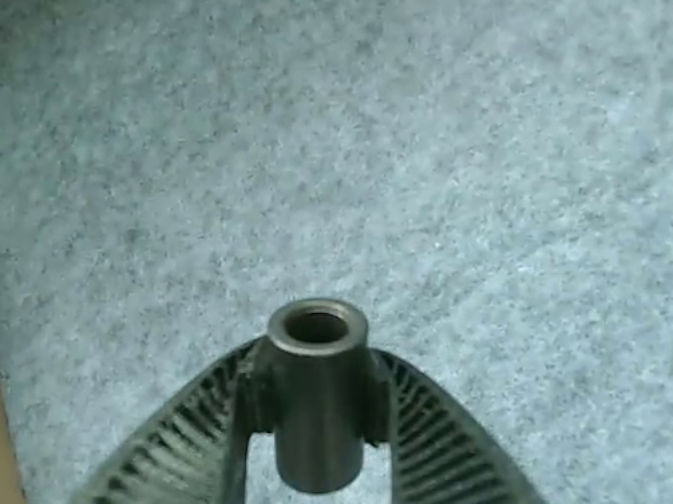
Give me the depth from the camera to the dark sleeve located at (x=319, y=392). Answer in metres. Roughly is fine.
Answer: Its depth is about 0.11 m.
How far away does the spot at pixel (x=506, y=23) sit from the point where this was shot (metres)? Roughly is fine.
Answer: I'd estimate 0.20 m.
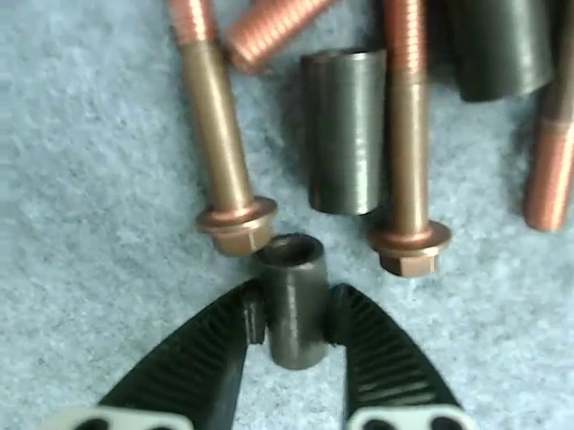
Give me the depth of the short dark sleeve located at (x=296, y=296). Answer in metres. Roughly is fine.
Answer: Its depth is about 0.10 m.
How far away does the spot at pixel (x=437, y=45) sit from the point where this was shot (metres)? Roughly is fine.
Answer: I'd estimate 0.09 m.
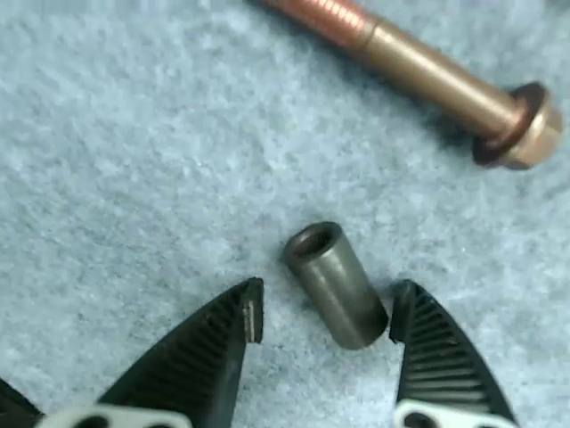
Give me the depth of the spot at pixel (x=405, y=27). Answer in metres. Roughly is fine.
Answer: Its depth is about 0.09 m.
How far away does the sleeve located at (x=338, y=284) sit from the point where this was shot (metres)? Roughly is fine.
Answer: I'd estimate 0.11 m.
